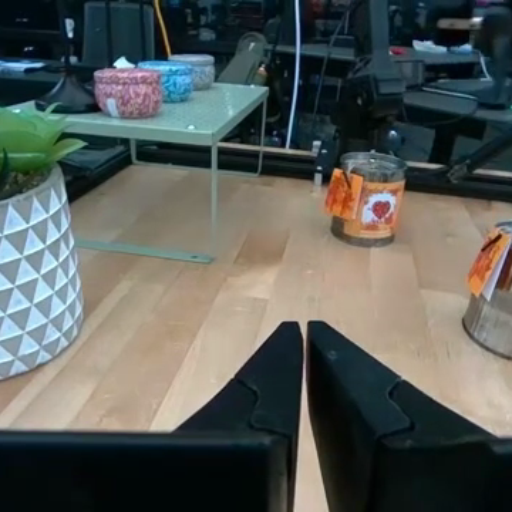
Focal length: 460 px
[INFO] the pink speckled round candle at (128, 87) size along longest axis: 6 centimeters
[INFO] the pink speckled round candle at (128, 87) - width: 4 centimeters
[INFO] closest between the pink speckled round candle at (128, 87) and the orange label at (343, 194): The pink speckled round candle
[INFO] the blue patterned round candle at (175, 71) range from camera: 51 centimeters
